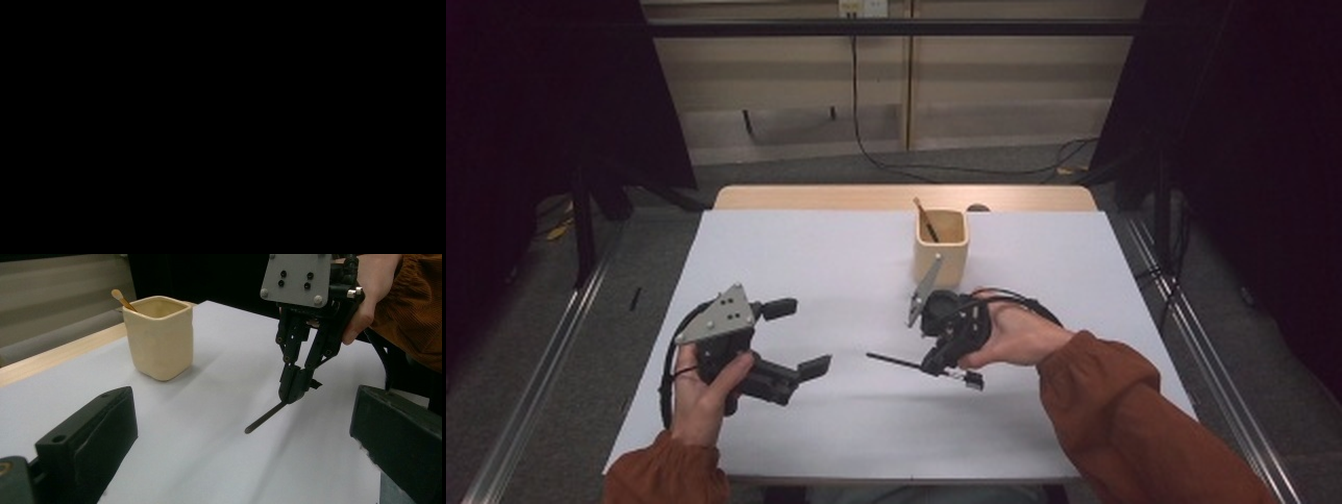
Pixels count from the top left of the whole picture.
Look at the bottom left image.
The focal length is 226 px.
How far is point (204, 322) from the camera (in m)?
0.568
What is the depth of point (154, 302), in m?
0.370
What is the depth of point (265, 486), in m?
0.239
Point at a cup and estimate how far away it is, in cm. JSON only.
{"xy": [158, 338], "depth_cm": 31.5}
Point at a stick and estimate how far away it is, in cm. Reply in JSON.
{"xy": [123, 300], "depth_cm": 31.5}
